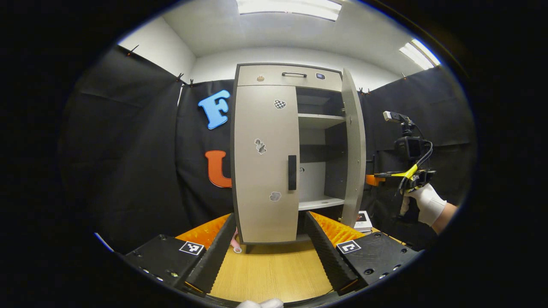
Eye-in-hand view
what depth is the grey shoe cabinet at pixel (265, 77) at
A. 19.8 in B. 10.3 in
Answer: A
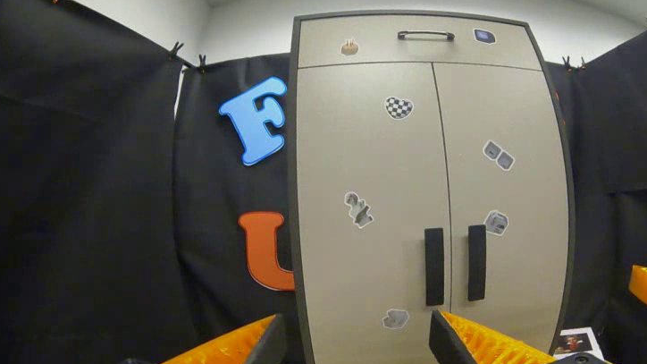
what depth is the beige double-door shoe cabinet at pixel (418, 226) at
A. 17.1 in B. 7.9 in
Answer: A
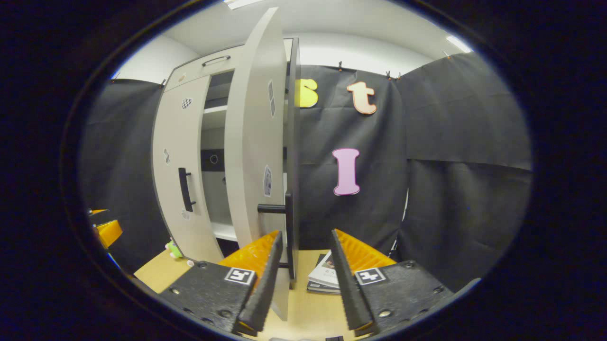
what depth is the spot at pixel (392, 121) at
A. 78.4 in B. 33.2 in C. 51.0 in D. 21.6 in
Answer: B
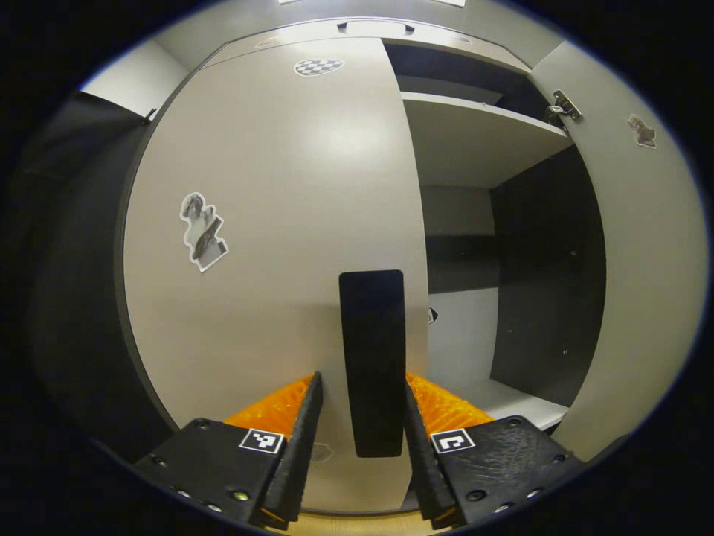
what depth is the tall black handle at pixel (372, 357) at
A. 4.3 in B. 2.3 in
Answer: A
